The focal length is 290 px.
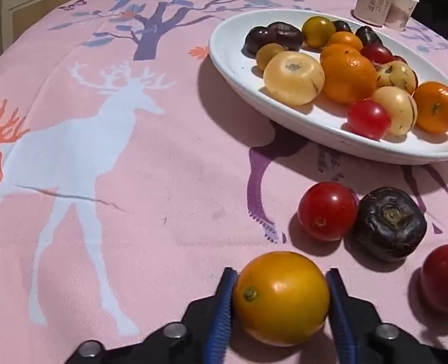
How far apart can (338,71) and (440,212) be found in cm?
12.6

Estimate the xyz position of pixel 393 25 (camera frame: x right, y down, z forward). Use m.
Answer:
(0.330, -0.340, 0.459)

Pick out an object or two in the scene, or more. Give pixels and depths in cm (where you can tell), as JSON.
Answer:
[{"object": "white oval dish", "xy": [425, 148]}, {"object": "yellow-orange tomato", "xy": [282, 304], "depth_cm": 8.9}, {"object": "small red cherry tomato", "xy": [328, 210], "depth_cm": 12.5}, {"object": "dark purple wrinkled fruit", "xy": [390, 224], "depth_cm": 12.4}]

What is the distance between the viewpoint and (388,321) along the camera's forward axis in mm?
110

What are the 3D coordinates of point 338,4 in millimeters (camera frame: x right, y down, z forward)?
(229, -401, 514)

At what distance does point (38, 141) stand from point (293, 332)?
0.200 meters

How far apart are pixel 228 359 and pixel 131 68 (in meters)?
0.250

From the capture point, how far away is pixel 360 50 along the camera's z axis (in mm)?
244

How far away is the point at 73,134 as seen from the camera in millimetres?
180

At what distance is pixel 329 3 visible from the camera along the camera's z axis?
0.499m

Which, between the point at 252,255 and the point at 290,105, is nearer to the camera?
the point at 252,255

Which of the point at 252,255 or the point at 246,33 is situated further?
the point at 246,33

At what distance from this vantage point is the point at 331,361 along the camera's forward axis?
0.328ft

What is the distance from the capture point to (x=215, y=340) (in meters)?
0.077

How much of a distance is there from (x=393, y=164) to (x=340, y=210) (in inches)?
3.69

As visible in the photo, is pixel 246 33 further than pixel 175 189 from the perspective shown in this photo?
Yes

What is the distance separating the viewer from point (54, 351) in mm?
94

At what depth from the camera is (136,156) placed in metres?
0.171
